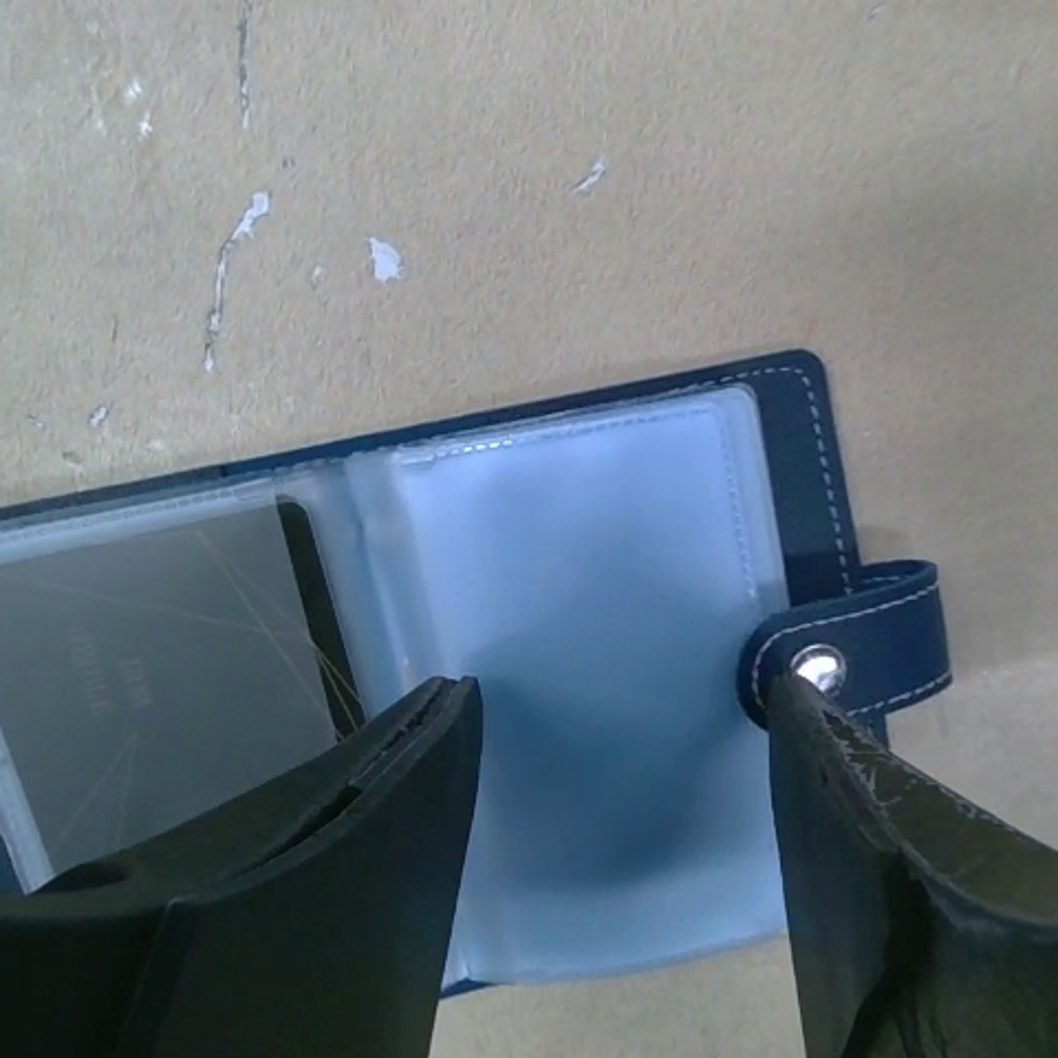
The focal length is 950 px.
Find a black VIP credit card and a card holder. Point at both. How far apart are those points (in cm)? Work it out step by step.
Black VIP credit card: pixel (153, 638), depth ≈ 15.5 cm
Card holder: pixel (589, 549), depth ≈ 15.7 cm
Gap across the image ≈ 7.3 cm
Depth gap = 15.7 - 15.5 = 0.2 cm
Distance = √(gap across the image² + depth gap²) = √(7.3² + 0.2²) = 7.3 cm
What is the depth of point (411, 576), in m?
0.156
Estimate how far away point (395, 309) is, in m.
0.157
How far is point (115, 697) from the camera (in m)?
0.155
